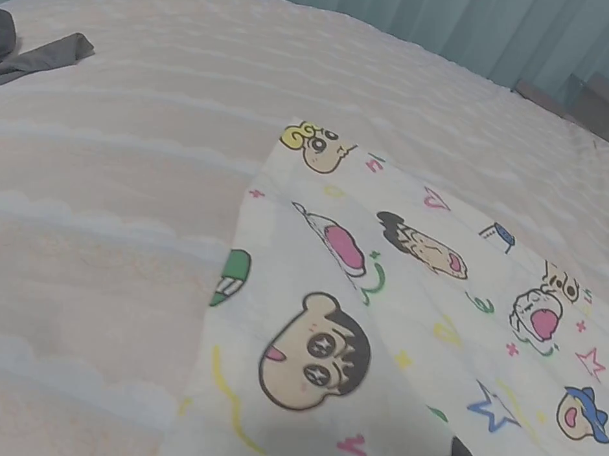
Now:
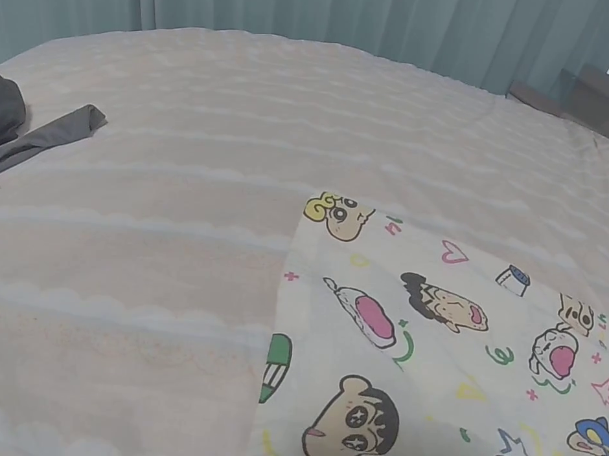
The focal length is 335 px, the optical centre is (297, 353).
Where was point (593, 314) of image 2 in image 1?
[579, 286]
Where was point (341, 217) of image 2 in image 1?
[320, 147]
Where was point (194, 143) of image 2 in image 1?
[179, 76]
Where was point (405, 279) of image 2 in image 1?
[382, 217]
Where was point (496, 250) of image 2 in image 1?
[482, 208]
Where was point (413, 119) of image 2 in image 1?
[411, 87]
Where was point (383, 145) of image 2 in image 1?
[376, 102]
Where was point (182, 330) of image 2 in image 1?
[128, 233]
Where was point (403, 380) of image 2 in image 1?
[373, 311]
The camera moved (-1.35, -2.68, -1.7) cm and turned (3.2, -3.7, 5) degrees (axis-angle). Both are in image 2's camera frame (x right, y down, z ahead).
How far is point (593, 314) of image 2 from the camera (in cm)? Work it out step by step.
Match in image 1: (579, 286)
Lens distortion: too large to triangulate
Depth by eye ≈ 21.4 cm
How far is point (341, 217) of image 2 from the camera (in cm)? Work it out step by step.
Match in image 1: (320, 147)
Lens distortion: too large to triangulate
Depth by eye ≈ 20.9 cm
